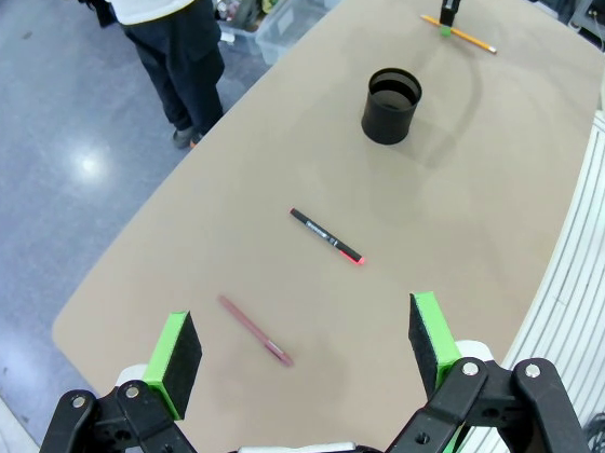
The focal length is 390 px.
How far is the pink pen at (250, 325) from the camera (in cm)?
55.8
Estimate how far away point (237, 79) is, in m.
1.85
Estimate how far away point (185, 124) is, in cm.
161.7
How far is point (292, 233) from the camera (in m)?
0.59
